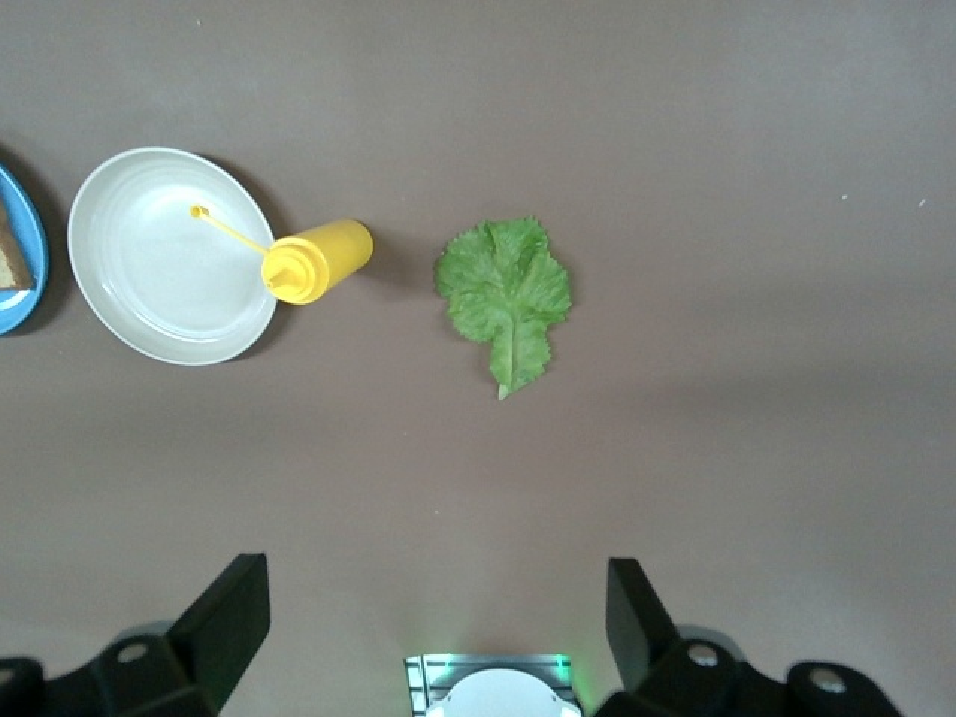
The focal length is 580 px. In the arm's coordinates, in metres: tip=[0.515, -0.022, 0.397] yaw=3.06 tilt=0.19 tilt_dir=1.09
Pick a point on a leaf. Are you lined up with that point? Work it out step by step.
Leaf: at (499, 277)
Where the gripper would land: (495, 308)
Gap right in the image: about 0.004 m
Gap up in the image: about 0.027 m
Image right, in the arm's axes = (cos(yaw), sin(yaw)) = (cos(3.06), sin(3.06)) = (-0.997, 0.082)
Image up, in the arm's axes = (-sin(yaw), cos(yaw)) = (-0.082, -0.997)
Move = gap right * image right + gap up * image up = 0.004 * (-0.997, 0.082) + 0.027 * (-0.082, -0.997) = (-0.006, -0.027) m
New position = tip + move = (0.515, -0.022) + (-0.006, -0.027) = (0.509, -0.049) m
Distance to move = sqrt((-0.006)^2 + (-0.027)^2) = 0.028 m
Lined up (within 0.02 m)? 0.028 >= 0.02, so no
